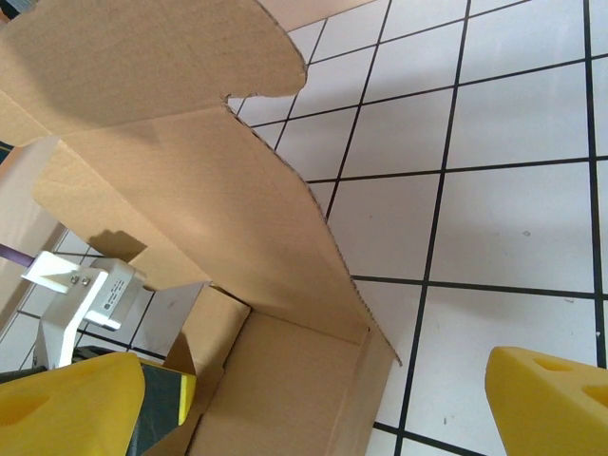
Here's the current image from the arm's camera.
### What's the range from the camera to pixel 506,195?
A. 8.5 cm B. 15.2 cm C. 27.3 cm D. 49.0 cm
C

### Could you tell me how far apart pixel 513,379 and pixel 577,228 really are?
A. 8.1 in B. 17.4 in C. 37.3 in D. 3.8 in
A

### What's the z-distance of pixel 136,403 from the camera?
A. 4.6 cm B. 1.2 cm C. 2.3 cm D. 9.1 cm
D

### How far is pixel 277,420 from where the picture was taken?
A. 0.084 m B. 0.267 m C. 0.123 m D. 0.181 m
B

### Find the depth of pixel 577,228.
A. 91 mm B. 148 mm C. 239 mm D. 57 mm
C

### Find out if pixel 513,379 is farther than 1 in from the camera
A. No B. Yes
B

